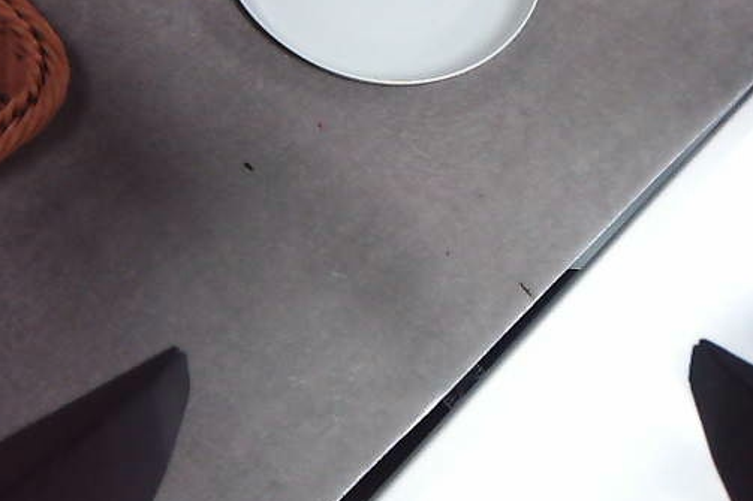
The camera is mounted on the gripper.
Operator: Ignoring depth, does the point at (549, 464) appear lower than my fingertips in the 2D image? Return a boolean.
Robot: True
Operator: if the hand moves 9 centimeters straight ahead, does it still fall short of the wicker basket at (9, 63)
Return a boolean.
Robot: True
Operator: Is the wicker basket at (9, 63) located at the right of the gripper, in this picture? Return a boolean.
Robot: False
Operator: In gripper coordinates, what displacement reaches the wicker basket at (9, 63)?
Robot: 19.2 centimeters left, then 2.2 centimeters up, then 19.9 centimeters forward
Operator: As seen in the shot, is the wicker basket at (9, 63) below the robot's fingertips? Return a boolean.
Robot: False
